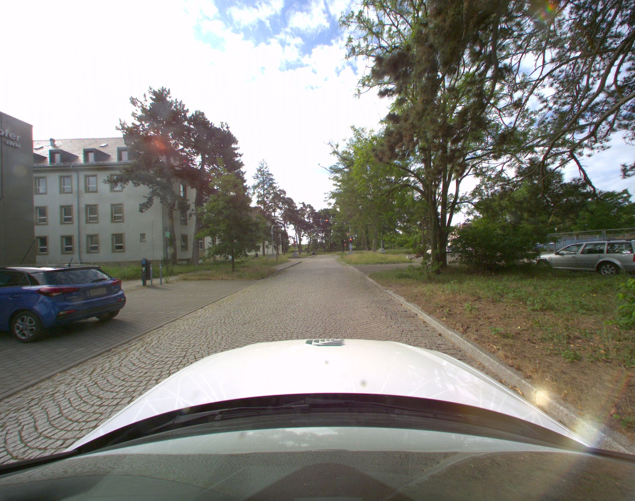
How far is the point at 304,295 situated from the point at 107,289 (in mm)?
5188

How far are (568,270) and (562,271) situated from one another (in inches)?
14.9

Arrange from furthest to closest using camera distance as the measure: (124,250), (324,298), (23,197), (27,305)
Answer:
(124,250) → (23,197) → (324,298) → (27,305)

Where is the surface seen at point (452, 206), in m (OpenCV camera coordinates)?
(6.82, -2.21, 12.38)

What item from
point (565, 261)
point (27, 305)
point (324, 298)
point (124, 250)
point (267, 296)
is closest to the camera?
point (27, 305)

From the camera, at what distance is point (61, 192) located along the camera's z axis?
27622mm

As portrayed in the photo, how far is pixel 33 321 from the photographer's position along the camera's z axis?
15.4 feet

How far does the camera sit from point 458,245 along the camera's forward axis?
10631mm

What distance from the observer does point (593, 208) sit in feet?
29.4

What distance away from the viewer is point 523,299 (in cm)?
492

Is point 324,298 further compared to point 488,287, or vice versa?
point 324,298

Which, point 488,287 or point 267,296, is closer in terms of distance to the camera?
point 488,287

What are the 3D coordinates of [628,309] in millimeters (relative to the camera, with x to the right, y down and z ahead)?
(3806, 737, 2945)

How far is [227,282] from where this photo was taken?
1349 centimetres

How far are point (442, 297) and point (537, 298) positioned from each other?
5.94 ft

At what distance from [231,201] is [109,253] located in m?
21.6

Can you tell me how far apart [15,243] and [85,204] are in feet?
53.8

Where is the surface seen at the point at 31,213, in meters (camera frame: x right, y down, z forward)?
(-18.65, -2.28, 15.26)

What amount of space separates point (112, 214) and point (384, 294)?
109 ft

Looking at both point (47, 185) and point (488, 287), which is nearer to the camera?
point (488, 287)

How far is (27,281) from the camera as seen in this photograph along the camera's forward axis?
4.92 meters

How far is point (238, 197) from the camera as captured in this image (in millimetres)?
16290

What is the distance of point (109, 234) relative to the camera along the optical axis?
27.5m
